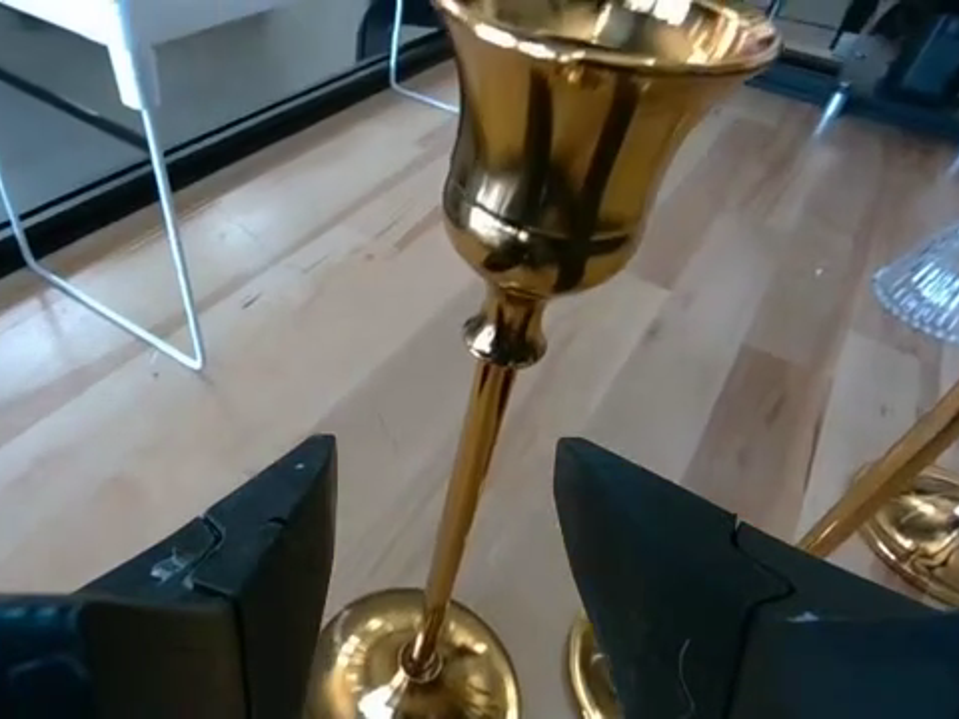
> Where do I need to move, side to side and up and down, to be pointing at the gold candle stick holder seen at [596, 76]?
Right 1.1 centimetres; up 6.0 centimetres.
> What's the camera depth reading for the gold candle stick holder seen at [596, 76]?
About 6.4 centimetres.
